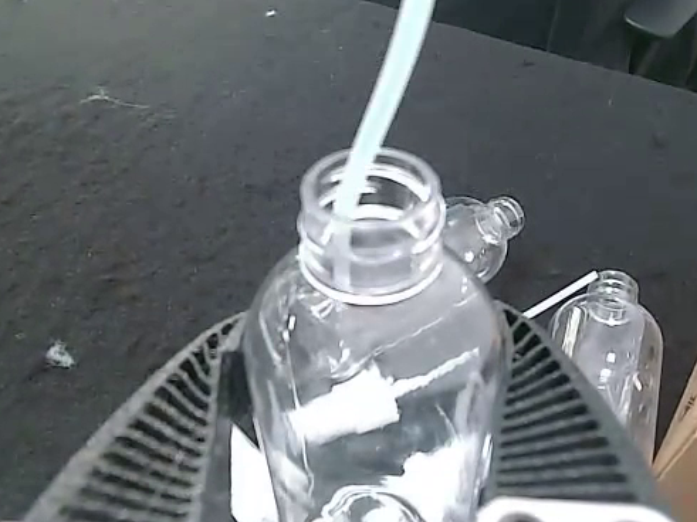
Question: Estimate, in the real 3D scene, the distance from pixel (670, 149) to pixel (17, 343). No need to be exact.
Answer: About 0.36 m.

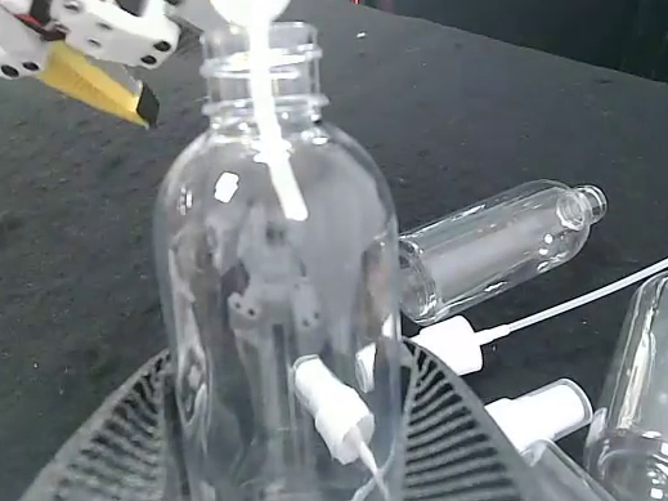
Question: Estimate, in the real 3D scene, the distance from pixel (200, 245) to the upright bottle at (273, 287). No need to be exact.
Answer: About 0.02 m.

